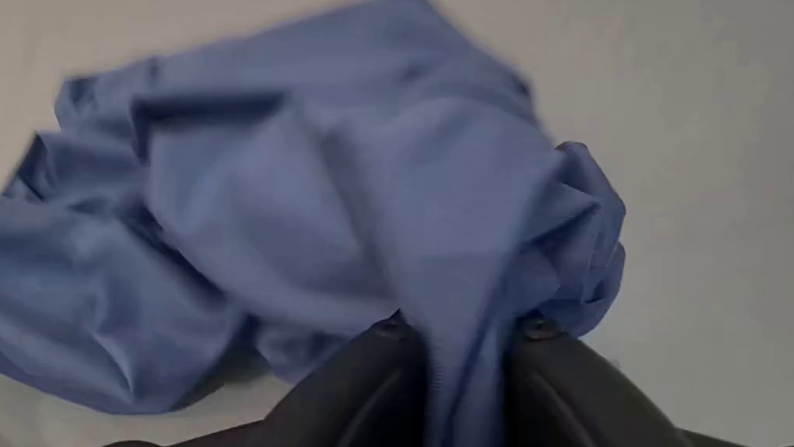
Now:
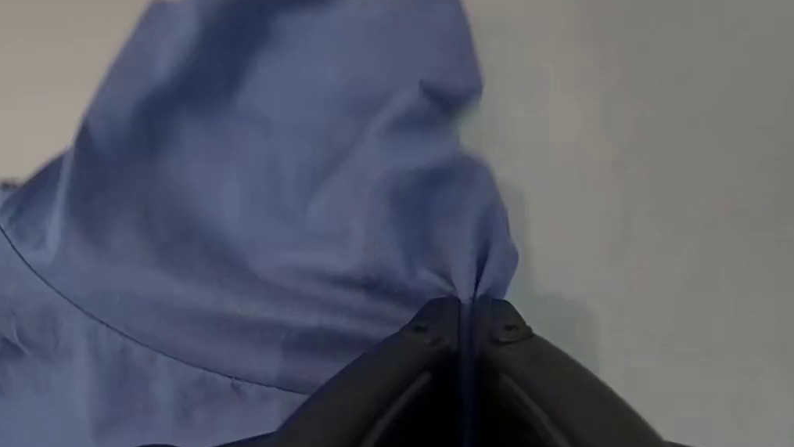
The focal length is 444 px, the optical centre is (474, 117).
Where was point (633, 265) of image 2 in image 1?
[718, 99]
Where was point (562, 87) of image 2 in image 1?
[661, 15]
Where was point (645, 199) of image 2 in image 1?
[720, 69]
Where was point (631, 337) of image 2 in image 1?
[724, 134]
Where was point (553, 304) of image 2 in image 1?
[673, 112]
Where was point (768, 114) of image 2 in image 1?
out of view
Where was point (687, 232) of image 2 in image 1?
[749, 87]
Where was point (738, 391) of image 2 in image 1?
out of view
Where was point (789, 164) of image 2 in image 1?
out of view
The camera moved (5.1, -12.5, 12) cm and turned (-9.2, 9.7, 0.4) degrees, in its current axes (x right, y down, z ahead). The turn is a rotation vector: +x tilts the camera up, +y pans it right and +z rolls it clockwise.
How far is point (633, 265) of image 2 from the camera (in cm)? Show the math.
Match in image 1: (718, 99)
Lens distortion: too large to triangulate
Estimated depth ~ 18.0 cm
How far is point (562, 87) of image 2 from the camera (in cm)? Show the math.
Match in image 1: (661, 15)
Lens distortion: too large to triangulate
Estimated depth ~ 22.5 cm
